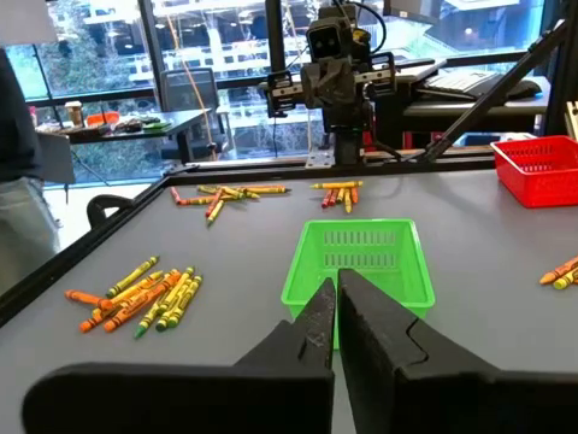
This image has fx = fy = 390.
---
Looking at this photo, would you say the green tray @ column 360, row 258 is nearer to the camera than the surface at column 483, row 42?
yes
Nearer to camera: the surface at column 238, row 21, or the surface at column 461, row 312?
the surface at column 461, row 312
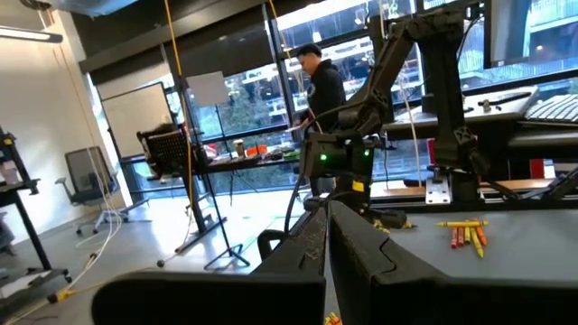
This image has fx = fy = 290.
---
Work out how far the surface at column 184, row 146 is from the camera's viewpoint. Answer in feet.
about 7.5 feet
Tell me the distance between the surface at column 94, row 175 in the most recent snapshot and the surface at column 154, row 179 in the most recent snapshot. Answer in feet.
about 6.6 feet
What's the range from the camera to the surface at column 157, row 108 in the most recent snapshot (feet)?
about 12.4 feet
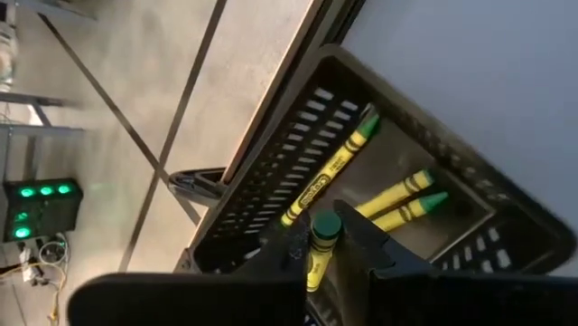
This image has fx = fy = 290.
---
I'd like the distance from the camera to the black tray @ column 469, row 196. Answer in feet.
about 0.4 feet
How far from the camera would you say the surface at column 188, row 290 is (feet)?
about 0.1 feet
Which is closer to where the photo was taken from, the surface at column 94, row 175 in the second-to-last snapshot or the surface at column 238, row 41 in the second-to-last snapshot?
the surface at column 238, row 41 in the second-to-last snapshot
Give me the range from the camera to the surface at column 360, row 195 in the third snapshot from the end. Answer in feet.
about 2.1 feet
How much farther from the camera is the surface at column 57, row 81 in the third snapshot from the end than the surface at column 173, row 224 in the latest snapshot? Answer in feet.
5.3 feet
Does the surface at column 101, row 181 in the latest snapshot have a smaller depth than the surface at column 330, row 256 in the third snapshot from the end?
no
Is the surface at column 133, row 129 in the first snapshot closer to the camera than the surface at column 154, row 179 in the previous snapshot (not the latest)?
yes
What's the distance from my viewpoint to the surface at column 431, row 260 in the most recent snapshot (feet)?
about 0.5 feet
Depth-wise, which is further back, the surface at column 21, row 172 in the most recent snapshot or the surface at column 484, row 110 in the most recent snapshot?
the surface at column 21, row 172 in the most recent snapshot
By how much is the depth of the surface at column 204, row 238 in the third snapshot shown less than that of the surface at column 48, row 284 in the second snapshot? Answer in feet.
8.2 feet
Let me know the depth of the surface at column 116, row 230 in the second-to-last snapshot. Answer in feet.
about 12.4 feet
